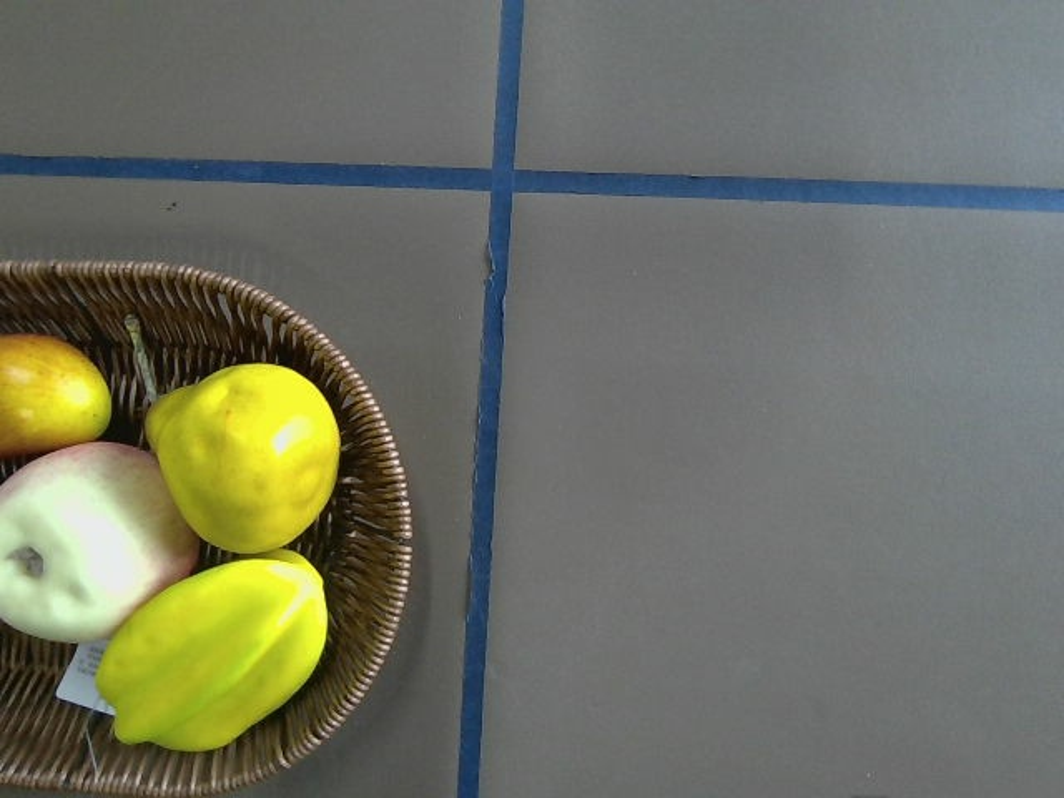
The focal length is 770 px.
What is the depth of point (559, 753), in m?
0.36
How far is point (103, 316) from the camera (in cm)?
34.7
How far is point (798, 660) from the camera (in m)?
0.35
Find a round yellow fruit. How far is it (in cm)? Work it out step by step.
Pixel: (245, 439)
Opposite edges: (216, 371), (290, 540)
Apparent size = √((290 − 216)² + (540 − 371)²) = 184 px
Real size ≈ 7.4 cm
Depth = focal length × real size ÷ apparent size = 770 × 7.4 ÷ 184 = 31.0 cm
